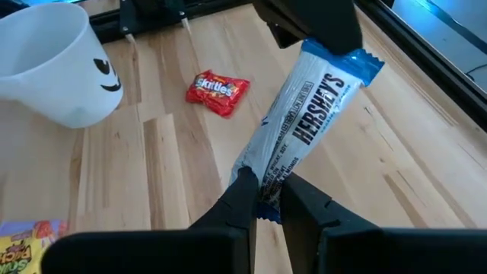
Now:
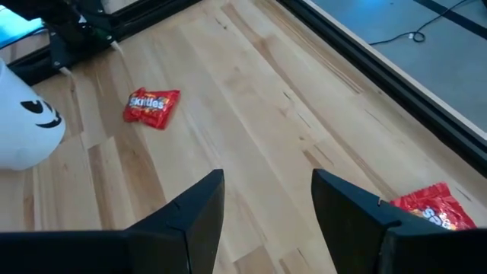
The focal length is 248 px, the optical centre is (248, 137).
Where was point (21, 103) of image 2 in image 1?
[94, 60]
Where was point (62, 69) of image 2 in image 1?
[127, 35]
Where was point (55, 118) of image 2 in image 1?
[117, 83]
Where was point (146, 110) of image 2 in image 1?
[212, 94]
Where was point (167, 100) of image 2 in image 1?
[235, 88]
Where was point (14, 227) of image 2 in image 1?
[58, 186]
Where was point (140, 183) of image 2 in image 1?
[196, 170]
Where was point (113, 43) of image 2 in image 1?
[184, 19]
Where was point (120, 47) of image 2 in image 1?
[189, 25]
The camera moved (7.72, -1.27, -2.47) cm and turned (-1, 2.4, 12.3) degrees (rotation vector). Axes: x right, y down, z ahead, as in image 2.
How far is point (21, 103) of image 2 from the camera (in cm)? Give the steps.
In image 1: (94, 60)
Lens distortion: small
Corrected for the turn = (94, 60) rotated by (1, -2.4, -12.3) degrees = (65, 90)
Disparity in x = 65 - 21 = 44 px
Pixels from centre = 65 - 248 = -183 px
Depth = (focal length × move right - pixels from centre × move ahead) / disparity = (248 × 7.72 - (-183) × (-2.47)) / 44 = (1914.56 - 452.01) / 44 = 1462.55 / 44 = 33.2 cm
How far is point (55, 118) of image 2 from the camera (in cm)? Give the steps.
In image 1: (117, 83)
Lens distortion: small
Corrected for the turn = (117, 83) rotated by (1, -2.4, -12.3) degrees = (94, 108)
Disparity in x = 94 - 55 = 39 px
Pixels from centre = 94 - 248 = -154 px
Depth = (focal length × move right - pixels from centre × move ahead) / disparity = (248 × 7.72 - (-154) × (-2.47)) / 39 = (1914.56 - 380.38) / 39 = 1534.18 / 39 = 39.3 cm
